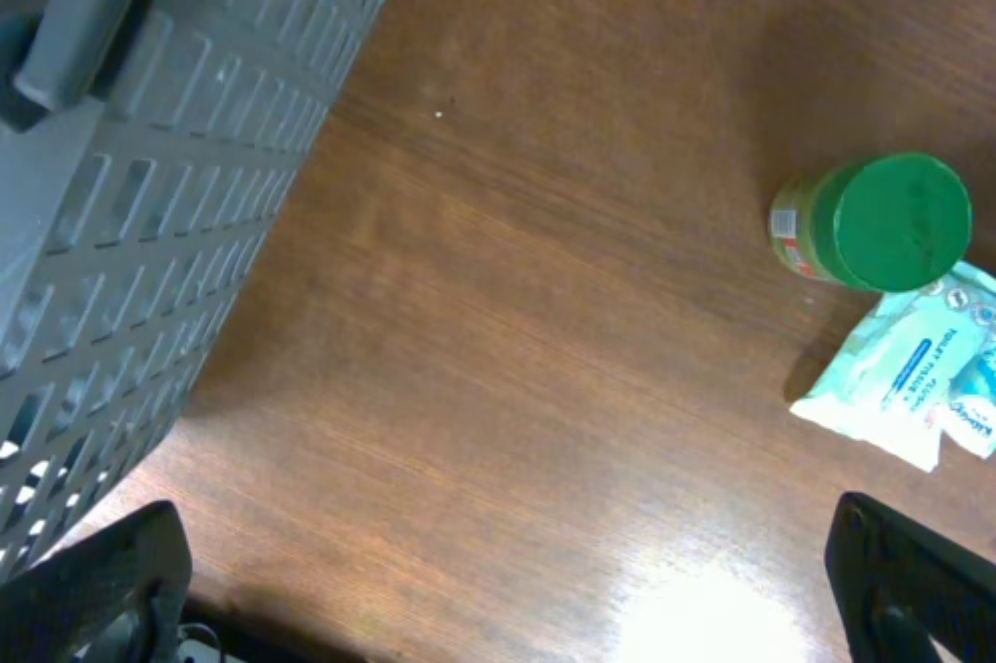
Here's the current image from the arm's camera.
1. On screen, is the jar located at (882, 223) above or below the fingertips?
above
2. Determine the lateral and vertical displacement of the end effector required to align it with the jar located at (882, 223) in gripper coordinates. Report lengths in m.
0.174 m right and 0.028 m down
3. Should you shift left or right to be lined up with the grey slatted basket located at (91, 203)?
left
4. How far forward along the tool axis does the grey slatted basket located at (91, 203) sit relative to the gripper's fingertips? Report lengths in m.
0.089 m
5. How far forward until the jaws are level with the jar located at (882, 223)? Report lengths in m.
0.220 m
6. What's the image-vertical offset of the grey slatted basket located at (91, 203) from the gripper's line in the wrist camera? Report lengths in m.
0.023 m up
